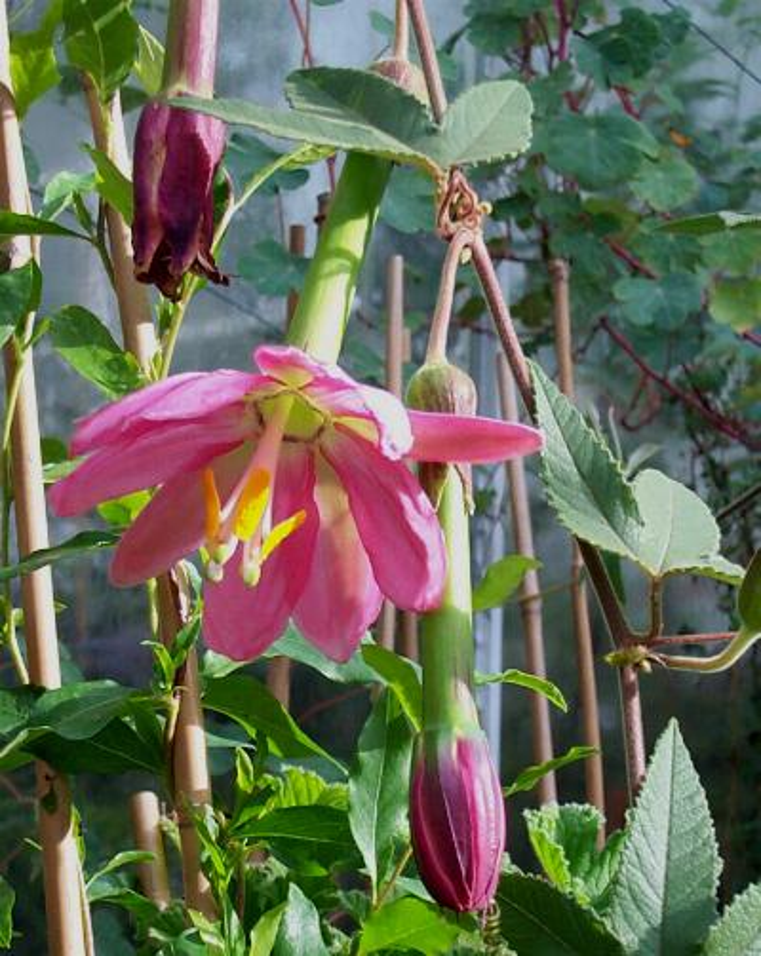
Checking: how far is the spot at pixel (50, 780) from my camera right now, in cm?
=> 70.3 cm
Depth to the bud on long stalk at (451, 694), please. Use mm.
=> 469 mm
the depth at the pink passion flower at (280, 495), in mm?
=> 509 mm
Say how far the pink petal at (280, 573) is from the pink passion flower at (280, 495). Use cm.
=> 2.2 cm
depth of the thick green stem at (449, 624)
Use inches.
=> 18.6 in
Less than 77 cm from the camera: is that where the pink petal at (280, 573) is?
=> Yep
